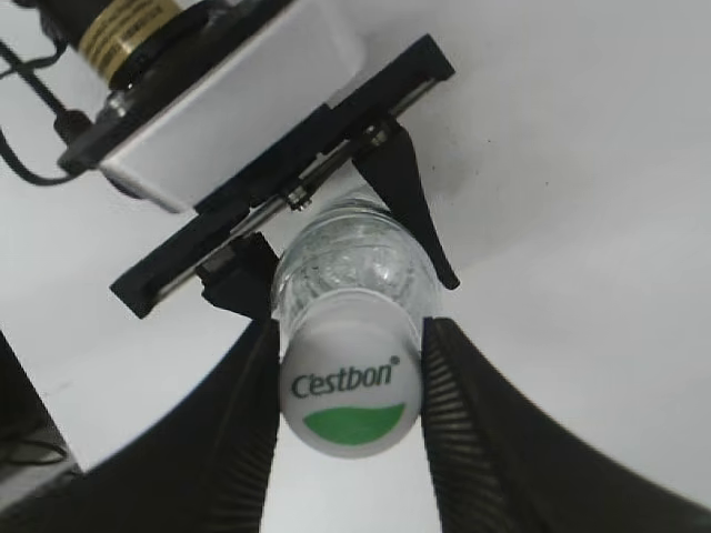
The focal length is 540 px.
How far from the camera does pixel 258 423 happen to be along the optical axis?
0.097 metres

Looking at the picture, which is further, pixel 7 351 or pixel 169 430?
pixel 7 351

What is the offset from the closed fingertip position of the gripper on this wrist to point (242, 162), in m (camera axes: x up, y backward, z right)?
(0.047, -0.019, -0.028)

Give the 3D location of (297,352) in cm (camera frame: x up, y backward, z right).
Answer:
(-2.2, -11.1, -1.2)

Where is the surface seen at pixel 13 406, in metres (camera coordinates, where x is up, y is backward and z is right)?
(-0.094, -0.320, -0.200)

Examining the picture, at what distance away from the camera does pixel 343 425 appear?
0.111m

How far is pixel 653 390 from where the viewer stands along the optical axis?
0.294m

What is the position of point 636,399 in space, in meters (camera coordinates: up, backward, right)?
(-0.082, -0.295, 0.149)

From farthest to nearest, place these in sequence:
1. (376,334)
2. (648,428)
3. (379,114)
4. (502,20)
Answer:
(648,428)
(502,20)
(379,114)
(376,334)

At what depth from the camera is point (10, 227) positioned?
0.290 m

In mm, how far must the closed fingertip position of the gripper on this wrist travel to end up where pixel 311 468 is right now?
210

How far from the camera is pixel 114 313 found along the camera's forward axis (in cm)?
29.6

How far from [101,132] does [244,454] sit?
86mm

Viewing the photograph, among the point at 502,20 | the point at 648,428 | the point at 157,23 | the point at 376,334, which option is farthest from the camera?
the point at 648,428

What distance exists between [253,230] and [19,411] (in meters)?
0.203

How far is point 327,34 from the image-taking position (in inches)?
5.18

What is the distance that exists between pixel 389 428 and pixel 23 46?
277 mm

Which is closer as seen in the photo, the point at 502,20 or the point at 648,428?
the point at 502,20

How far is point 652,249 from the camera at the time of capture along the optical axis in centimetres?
28.2

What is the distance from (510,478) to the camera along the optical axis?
2.56 inches

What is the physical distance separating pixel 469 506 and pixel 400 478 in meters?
0.241

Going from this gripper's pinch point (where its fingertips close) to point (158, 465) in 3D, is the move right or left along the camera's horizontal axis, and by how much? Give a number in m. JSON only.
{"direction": "left", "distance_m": 0.024}

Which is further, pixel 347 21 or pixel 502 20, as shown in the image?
pixel 502 20

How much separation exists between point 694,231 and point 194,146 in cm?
25.8

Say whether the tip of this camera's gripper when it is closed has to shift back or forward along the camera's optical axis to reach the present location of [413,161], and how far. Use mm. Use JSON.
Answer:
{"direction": "forward", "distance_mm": 92}

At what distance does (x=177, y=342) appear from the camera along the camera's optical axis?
0.297m

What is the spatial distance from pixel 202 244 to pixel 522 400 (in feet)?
0.519
